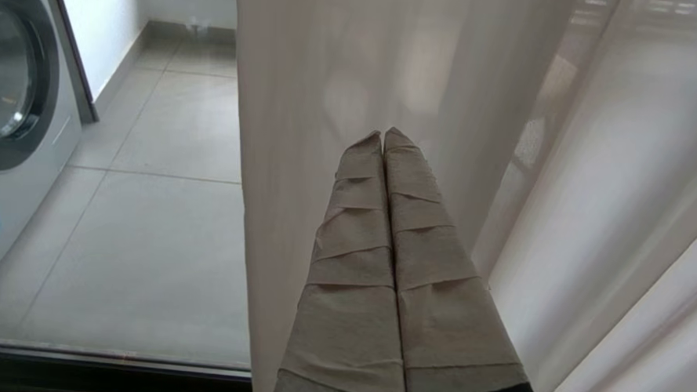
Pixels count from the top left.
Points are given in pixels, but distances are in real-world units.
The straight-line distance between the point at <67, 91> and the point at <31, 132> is 0.24 m.
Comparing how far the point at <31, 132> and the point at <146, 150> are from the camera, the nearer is the point at <31, 132>.
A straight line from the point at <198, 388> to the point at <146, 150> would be 0.85 m long.
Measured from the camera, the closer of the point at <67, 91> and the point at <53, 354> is the point at <53, 354>.
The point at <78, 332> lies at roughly 1.23 m from the camera.
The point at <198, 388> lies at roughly 1.13 m from the camera.
